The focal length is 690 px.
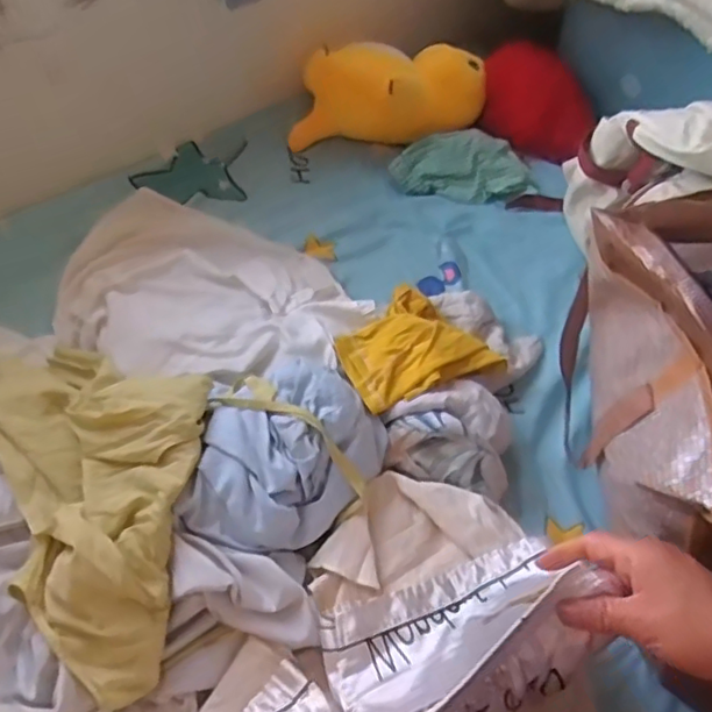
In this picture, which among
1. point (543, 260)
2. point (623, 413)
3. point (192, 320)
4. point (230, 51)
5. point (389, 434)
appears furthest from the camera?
point (230, 51)

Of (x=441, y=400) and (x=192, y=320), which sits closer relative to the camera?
(x=441, y=400)

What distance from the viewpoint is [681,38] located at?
1104 mm

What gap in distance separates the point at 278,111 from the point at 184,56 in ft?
0.687

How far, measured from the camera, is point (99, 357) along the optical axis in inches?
37.80

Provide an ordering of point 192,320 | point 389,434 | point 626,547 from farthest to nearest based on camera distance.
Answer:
1. point 192,320
2. point 389,434
3. point 626,547

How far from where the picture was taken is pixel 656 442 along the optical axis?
62.7 cm

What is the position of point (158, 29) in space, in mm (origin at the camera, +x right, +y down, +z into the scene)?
(-332, -549, 1163)

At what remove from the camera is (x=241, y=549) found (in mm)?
763

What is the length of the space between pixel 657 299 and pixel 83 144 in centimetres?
92.3

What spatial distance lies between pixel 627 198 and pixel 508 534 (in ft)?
1.941

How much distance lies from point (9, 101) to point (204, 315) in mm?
440

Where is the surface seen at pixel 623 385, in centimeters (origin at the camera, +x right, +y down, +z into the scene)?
(28.3, 3.1, 73.3)

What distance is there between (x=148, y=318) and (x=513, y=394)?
531 mm

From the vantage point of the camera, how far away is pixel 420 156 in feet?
3.982

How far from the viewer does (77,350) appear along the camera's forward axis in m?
0.985

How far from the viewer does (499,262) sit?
43.75 inches

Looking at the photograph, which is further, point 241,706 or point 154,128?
point 154,128

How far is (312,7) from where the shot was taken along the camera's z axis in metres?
1.297

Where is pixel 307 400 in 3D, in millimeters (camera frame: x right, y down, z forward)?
(-57, 53, 813)

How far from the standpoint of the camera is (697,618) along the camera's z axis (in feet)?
1.209

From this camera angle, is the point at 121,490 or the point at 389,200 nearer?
the point at 121,490

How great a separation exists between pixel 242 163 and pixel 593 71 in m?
0.681
